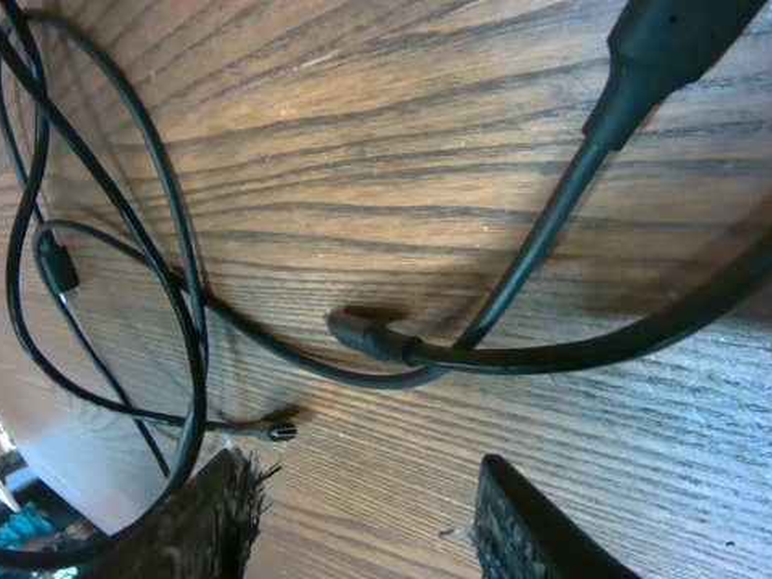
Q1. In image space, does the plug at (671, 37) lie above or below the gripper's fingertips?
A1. above

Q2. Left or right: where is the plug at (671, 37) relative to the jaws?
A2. right

